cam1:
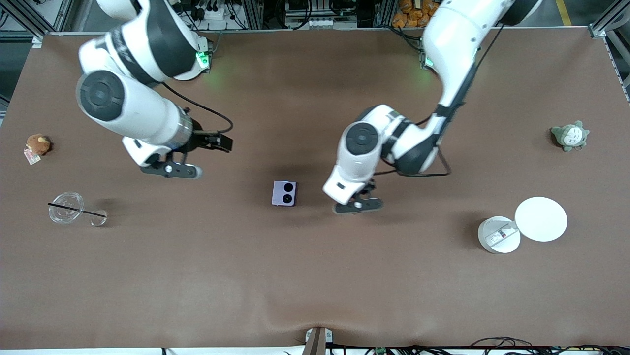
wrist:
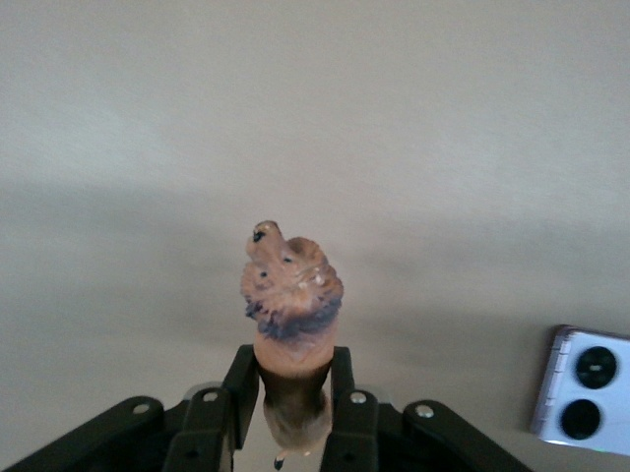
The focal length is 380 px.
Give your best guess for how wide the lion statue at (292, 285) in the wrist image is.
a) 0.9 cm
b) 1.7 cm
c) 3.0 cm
c
